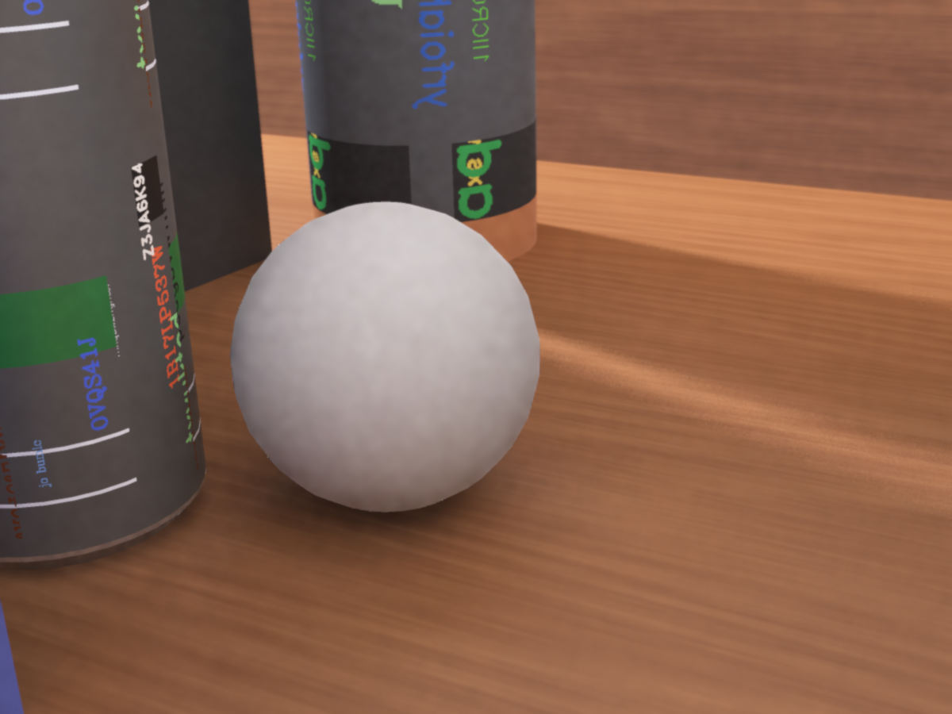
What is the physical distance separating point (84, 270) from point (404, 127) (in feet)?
0.52

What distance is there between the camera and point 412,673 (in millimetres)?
190

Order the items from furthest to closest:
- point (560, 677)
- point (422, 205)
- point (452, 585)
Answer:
point (422, 205) → point (452, 585) → point (560, 677)

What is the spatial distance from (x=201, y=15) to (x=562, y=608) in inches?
8.29

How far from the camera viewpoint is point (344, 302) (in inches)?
8.09

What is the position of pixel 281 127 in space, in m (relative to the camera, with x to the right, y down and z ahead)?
(-0.115, -0.135, 0.736)

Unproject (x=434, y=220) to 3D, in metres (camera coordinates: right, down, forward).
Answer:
(-0.007, -0.024, 0.220)

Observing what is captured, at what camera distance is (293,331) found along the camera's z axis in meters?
0.21

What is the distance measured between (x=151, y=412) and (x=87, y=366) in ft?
0.05

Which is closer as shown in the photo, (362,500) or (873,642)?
(873,642)

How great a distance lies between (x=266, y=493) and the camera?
24.4cm

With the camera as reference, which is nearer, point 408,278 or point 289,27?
point 408,278

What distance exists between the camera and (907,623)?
0.20 metres

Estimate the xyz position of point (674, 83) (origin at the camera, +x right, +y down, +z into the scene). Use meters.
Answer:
(0.098, -0.134, 0.615)

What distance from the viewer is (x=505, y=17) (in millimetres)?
346

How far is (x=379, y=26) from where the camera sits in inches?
13.27

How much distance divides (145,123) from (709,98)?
0.44m

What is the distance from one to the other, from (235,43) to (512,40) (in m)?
0.08

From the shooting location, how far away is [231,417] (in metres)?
0.28

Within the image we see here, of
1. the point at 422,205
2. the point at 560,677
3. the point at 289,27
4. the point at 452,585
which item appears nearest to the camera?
the point at 560,677

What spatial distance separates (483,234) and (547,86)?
0.30 meters

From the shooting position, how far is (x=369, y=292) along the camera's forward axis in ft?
0.68
